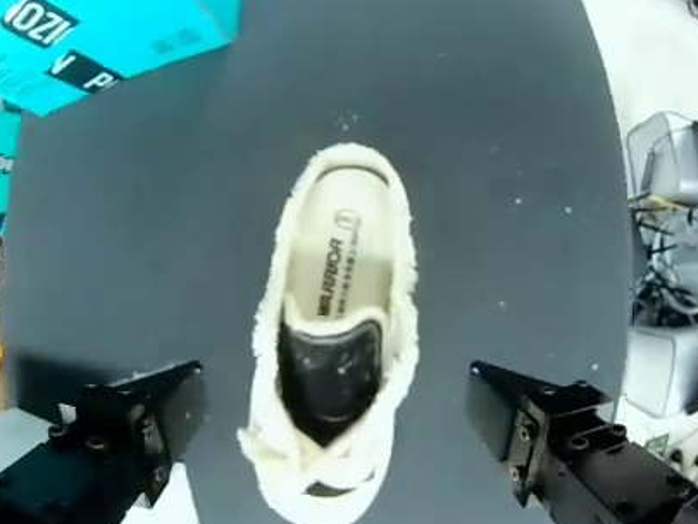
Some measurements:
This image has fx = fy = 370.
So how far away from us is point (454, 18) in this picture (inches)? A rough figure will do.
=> I'd estimate 10 in.
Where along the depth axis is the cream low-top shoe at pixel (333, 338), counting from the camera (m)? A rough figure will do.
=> About 0.18 m.
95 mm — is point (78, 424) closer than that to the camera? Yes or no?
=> Yes.
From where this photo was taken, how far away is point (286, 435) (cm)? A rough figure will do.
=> Around 18 cm.
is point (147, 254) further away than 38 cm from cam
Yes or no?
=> No.
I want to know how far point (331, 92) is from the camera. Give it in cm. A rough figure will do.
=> The camera is 26 cm from point (331, 92).
